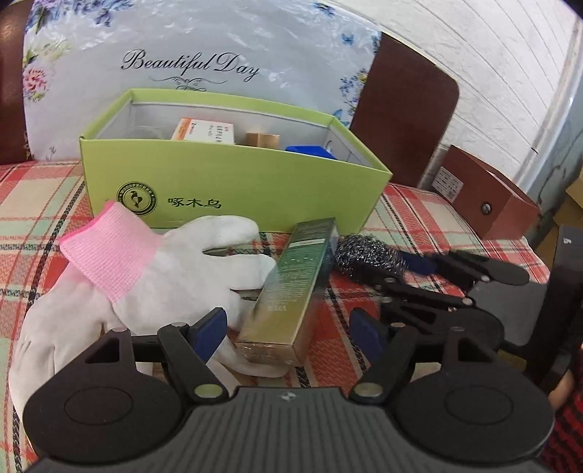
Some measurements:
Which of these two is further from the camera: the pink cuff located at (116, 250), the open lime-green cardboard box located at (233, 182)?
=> the open lime-green cardboard box
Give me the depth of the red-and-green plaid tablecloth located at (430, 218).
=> 0.391 m
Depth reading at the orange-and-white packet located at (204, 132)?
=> 0.259 m
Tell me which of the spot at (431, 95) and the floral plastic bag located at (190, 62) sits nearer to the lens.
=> the floral plastic bag located at (190, 62)
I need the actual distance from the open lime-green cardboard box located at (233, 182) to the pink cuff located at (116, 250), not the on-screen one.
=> 0.104 m
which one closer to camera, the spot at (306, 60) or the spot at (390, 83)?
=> the spot at (306, 60)
